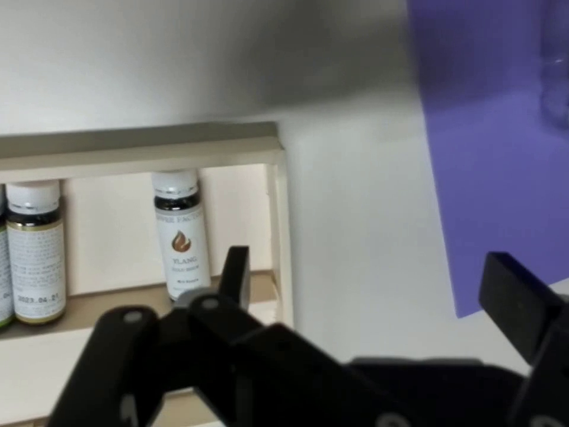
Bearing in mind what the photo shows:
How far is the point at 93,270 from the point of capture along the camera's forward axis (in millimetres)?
249

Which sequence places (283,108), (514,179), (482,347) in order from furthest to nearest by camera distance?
(482,347) > (514,179) > (283,108)

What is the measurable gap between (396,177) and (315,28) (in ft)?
0.324

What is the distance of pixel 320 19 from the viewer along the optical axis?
21.7 centimetres

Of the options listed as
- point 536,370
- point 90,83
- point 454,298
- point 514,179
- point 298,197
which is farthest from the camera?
point 454,298

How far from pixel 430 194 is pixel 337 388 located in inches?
8.51

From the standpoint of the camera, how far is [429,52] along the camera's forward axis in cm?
23.5

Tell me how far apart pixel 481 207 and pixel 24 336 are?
282mm

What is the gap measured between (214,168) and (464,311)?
0.215 m

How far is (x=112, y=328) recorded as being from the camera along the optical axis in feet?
0.339

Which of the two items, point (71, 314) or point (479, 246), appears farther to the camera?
point (479, 246)

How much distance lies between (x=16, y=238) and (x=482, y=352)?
13.12 inches

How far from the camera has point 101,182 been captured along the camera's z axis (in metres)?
0.229

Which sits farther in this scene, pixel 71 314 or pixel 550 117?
pixel 550 117

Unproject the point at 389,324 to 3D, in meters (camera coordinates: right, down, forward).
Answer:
(0.076, 0.080, 0.313)

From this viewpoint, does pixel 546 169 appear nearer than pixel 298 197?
No

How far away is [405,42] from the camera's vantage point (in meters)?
0.230

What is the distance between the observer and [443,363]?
0.096 meters

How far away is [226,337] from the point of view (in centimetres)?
10.0

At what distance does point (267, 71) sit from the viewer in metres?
0.223

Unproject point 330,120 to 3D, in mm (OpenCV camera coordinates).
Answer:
(25, -51, 240)

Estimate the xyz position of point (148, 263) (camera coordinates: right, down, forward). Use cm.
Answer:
(-7.9, 2.9, 25.4)

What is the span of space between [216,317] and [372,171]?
172mm
